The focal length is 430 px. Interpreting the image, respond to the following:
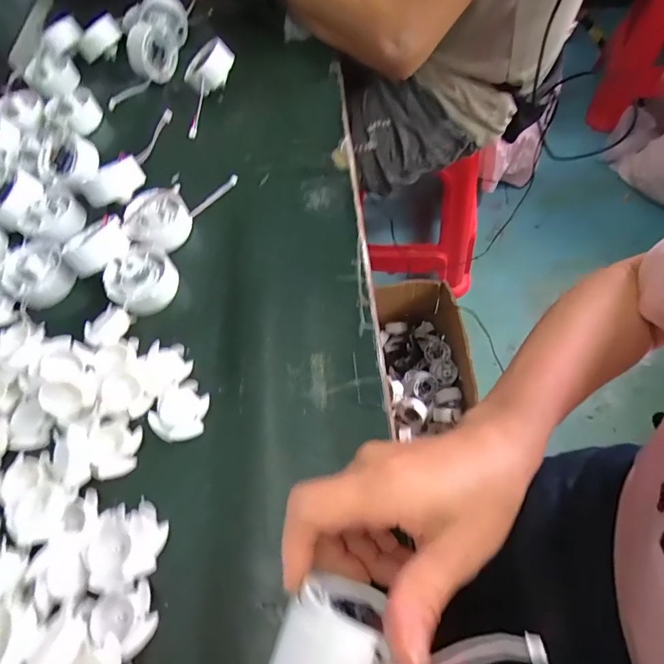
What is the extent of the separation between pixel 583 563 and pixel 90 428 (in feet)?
1.357

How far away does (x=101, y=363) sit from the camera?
335 millimetres

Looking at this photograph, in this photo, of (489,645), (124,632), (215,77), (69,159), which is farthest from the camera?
(215,77)

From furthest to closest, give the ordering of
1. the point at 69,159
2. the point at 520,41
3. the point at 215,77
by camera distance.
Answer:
the point at 520,41
the point at 215,77
the point at 69,159

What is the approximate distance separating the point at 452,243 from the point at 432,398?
0.391 metres

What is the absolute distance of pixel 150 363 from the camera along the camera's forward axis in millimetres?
330

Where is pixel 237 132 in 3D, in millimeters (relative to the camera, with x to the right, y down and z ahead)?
(-109, -230, 493)

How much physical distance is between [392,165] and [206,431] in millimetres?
606

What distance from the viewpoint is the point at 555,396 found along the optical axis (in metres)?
0.253

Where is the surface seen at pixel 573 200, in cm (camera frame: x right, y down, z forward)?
(69.6, -38.0, 123.2)

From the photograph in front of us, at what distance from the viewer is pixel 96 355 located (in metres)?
0.336

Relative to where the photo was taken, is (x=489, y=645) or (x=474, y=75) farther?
(x=474, y=75)

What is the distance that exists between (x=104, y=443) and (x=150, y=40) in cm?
44.8

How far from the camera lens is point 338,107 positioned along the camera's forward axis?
17.79 inches

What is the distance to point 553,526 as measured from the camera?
0.384m

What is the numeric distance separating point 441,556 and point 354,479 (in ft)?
0.159

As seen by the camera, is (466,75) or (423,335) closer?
(466,75)

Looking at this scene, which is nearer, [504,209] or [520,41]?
[520,41]

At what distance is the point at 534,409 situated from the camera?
243mm

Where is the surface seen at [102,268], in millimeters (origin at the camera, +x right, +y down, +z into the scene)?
(-194, -53, 362)

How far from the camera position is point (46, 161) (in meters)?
0.431

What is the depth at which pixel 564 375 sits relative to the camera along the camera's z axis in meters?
0.266

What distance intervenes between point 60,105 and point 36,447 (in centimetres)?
38.0
